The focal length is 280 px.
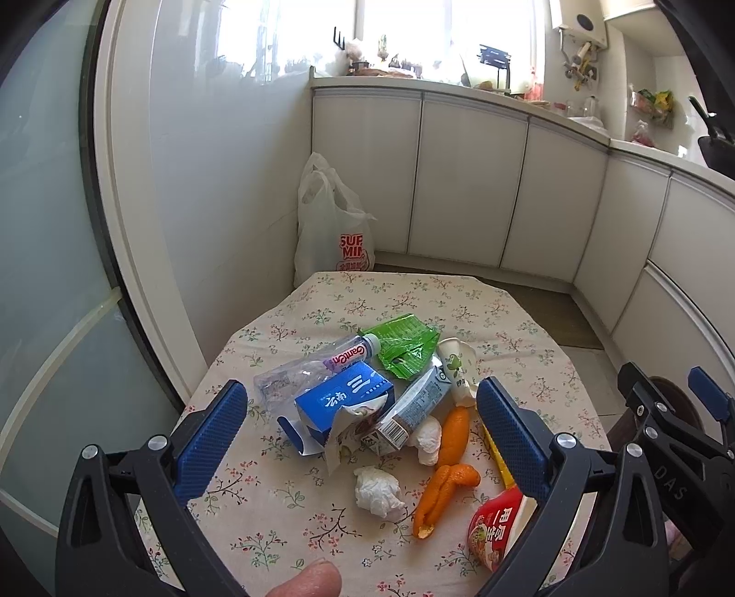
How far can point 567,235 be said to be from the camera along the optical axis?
942 mm

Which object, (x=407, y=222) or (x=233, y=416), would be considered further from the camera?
(x=407, y=222)

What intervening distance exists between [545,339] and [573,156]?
84.3 cm

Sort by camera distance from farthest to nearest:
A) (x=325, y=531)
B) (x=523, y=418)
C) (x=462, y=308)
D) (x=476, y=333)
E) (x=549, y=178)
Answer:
(x=549, y=178), (x=462, y=308), (x=476, y=333), (x=325, y=531), (x=523, y=418)

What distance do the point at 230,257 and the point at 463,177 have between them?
32.65 inches

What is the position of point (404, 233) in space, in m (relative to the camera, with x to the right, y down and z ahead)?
(0.166, -0.278, 1.091)

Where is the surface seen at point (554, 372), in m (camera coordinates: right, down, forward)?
(0.329, 0.117, 0.394)

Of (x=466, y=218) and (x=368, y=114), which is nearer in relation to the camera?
(x=368, y=114)

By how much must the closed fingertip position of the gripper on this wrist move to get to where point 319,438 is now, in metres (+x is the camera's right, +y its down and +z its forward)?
(-0.045, 0.109, 0.145)

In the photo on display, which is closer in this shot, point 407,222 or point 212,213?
point 212,213

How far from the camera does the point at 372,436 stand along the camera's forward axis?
272mm

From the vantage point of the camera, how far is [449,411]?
329 millimetres

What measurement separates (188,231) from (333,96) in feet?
2.468

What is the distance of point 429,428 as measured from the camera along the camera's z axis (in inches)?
11.41

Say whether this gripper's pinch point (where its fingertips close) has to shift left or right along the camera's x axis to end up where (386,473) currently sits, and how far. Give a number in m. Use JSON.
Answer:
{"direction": "right", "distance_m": 0.026}

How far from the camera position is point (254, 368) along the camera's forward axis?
1.280 ft

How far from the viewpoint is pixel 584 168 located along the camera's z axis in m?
0.767

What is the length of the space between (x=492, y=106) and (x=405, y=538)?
1153 millimetres

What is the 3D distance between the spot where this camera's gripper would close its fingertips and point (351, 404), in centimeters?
18.9

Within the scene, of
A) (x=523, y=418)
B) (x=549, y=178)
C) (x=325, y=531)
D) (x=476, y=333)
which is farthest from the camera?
(x=549, y=178)

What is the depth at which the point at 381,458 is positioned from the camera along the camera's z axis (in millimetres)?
288

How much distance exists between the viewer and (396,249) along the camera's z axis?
113.4cm

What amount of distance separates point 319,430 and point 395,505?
11.1 centimetres

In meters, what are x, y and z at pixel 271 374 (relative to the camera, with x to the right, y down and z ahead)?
(-0.106, 0.083, 0.313)

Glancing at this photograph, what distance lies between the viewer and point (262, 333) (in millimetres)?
465

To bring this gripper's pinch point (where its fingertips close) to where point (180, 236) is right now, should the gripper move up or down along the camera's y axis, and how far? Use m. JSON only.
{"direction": "up", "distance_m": 0.157}

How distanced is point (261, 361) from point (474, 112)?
3.303 feet
